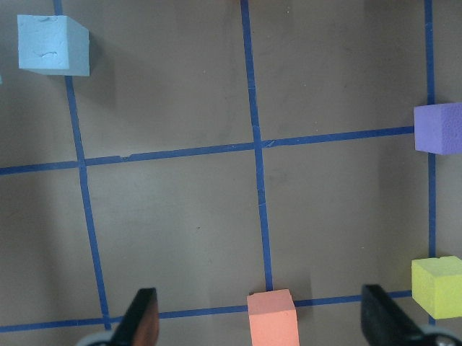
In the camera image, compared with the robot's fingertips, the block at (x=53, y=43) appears higher.
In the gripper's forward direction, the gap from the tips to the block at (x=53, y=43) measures 240 millimetres.
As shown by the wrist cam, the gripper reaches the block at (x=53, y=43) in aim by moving up.
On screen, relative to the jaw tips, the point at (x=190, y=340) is lower.
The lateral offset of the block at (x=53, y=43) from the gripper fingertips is 216 millimetres to the left.
